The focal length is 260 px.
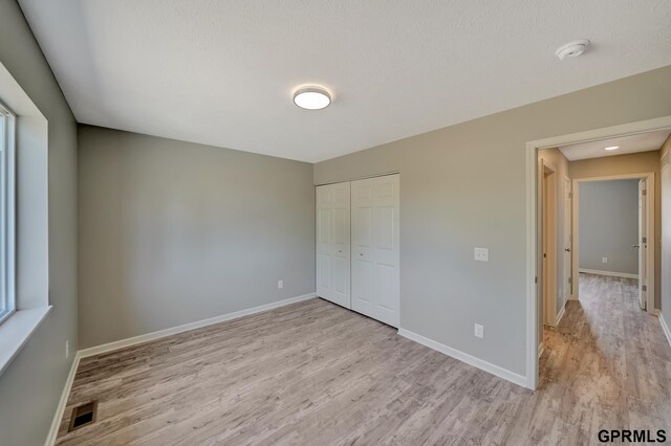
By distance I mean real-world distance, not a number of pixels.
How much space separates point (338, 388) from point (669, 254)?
155 inches

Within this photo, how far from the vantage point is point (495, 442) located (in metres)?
1.67

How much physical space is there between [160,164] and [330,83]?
2.41 m

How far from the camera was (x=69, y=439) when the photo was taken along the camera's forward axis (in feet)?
5.47

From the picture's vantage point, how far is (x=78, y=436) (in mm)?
1693

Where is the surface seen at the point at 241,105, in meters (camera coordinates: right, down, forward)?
(-0.80, -1.01, 2.21)

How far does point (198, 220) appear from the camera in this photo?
11.0 feet

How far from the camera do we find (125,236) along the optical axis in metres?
2.87

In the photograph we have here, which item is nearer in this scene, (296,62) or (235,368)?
(296,62)

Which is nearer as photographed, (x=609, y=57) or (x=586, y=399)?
(x=609, y=57)

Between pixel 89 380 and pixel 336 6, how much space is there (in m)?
3.39

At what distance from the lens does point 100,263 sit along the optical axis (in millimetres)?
2742

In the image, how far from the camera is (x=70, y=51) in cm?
150

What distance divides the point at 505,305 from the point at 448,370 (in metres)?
0.81

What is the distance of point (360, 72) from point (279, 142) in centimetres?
183

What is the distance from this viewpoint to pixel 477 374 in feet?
7.82

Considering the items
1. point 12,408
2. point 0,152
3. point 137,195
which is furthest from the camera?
point 137,195

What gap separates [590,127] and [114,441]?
3898mm

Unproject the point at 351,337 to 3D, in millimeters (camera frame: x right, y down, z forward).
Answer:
(194, 1373, 3098)

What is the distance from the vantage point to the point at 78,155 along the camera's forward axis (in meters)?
2.62

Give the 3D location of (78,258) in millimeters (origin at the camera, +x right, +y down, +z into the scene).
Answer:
(-2595, 354, 2611)

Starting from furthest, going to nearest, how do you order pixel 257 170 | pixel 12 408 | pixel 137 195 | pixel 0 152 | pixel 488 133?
1. pixel 257 170
2. pixel 137 195
3. pixel 488 133
4. pixel 0 152
5. pixel 12 408

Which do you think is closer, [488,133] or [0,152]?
[0,152]
